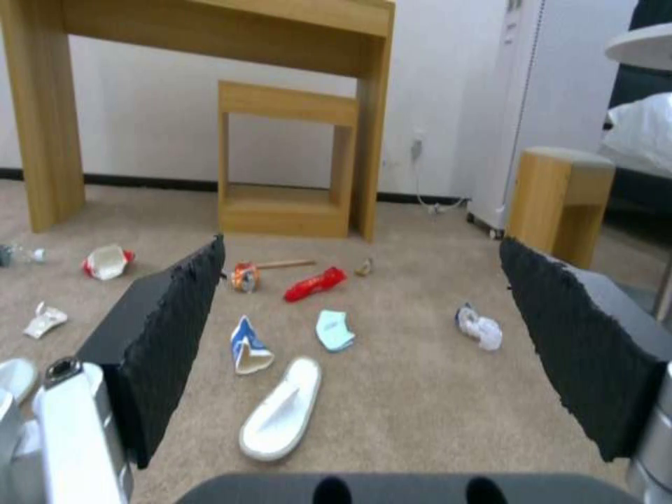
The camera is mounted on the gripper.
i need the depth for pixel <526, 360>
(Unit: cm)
Estimated at 96.1 centimetres.
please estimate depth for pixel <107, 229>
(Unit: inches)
That's 53.7 inches.
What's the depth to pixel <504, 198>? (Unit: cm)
Its depth is about 178.1 centimetres.
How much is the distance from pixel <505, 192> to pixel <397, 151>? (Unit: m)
I get 0.694 metres.
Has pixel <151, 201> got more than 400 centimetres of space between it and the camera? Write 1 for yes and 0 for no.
0
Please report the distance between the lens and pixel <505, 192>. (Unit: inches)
Estimated at 69.8 inches.
